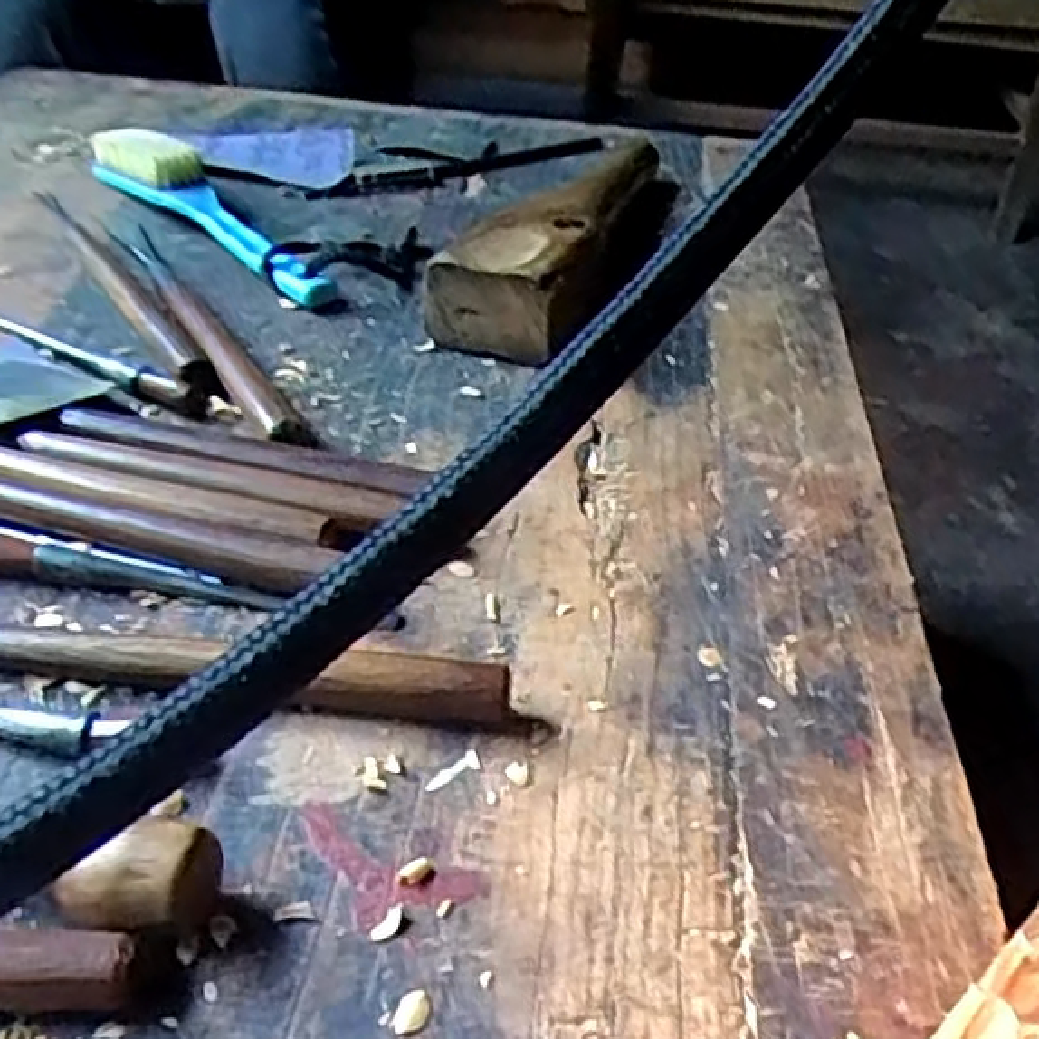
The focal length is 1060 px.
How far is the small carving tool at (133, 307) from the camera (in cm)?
54.4
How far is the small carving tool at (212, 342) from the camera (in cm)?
50.7
